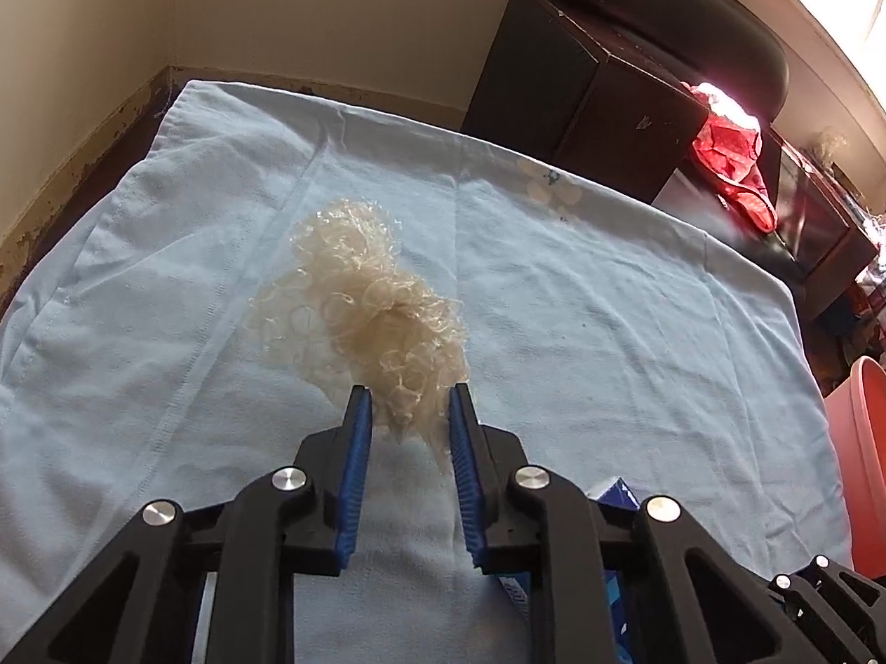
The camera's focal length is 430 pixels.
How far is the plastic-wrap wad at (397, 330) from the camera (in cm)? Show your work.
Actual span ≈ 6.5 cm
Opposite edges: (293, 267), (468, 373)
Span in the image = √((468 − 293)² + (373 − 267)²) = 205 px
Distance = focal length × actual span ÷ span in the image = 430 × 6.5 ÷ 205 = 13.6 cm
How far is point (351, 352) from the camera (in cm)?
12.9
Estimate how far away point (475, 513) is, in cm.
7.4
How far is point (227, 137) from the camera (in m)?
0.214
